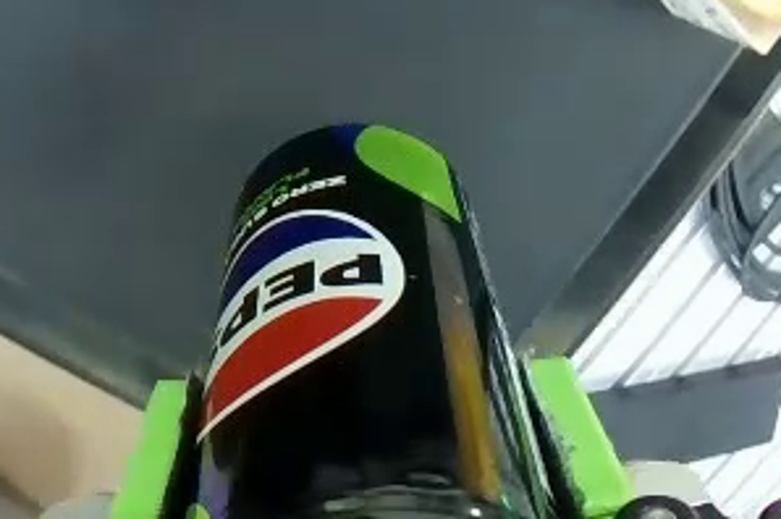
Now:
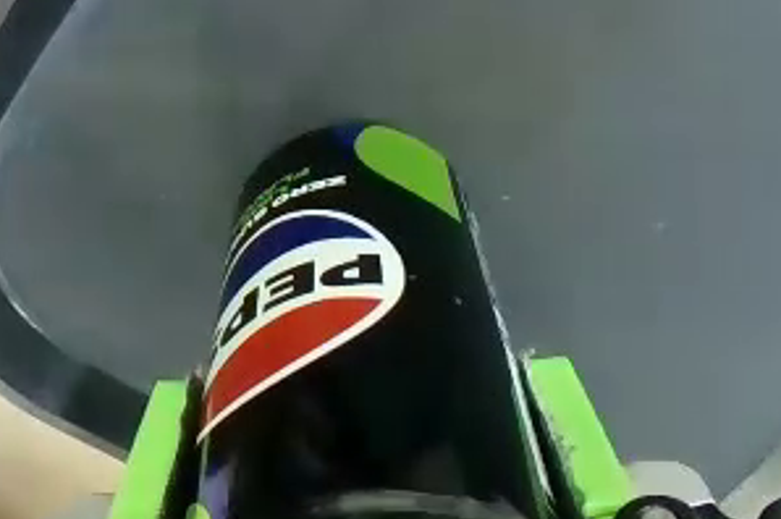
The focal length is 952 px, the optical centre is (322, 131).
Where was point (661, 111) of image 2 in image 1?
[363, 12]
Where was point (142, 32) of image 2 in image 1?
out of view
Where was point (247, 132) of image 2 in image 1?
[49, 33]
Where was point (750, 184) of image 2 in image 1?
[451, 75]
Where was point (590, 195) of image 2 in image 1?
[314, 82]
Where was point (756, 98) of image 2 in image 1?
[443, 2]
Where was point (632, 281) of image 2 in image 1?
hidden
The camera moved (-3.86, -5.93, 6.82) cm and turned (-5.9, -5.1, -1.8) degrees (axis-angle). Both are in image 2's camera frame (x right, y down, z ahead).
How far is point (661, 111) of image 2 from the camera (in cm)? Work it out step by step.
Match in image 1: (363, 12)
Lens distortion: too large to triangulate
Depth by eye ≈ 20.9 cm
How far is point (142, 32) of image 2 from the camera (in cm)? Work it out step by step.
Match in image 1: out of view, so can't triangulate
Depth by eye ≈ 19.4 cm
